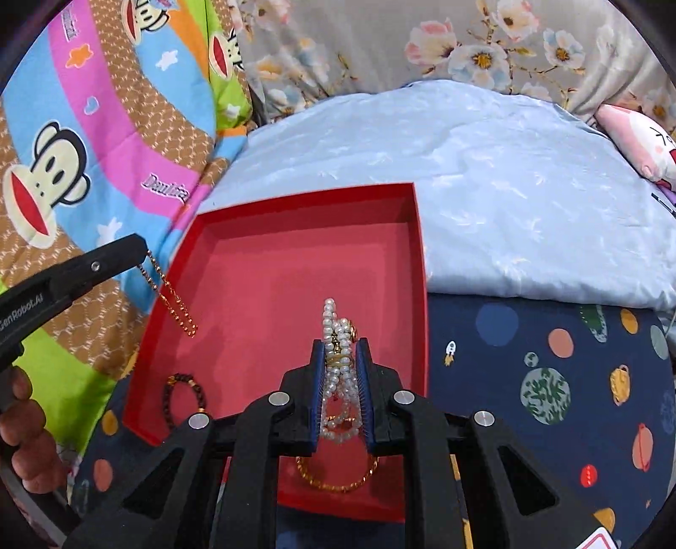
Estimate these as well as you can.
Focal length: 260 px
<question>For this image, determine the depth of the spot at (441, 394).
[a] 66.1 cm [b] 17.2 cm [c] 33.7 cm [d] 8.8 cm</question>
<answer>[b]</answer>
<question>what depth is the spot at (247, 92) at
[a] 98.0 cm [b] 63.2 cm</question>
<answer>[b]</answer>
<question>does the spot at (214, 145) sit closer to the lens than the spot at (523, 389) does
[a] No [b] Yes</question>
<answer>[a]</answer>
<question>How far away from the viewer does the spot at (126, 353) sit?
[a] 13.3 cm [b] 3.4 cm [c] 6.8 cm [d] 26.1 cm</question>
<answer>[d]</answer>
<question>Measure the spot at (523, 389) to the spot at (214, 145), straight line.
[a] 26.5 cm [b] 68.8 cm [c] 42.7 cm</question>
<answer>[b]</answer>
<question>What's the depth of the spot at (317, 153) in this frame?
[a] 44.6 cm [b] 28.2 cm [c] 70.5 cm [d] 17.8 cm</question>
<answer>[a]</answer>
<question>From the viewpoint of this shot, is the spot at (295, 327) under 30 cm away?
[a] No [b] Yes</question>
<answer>[b]</answer>
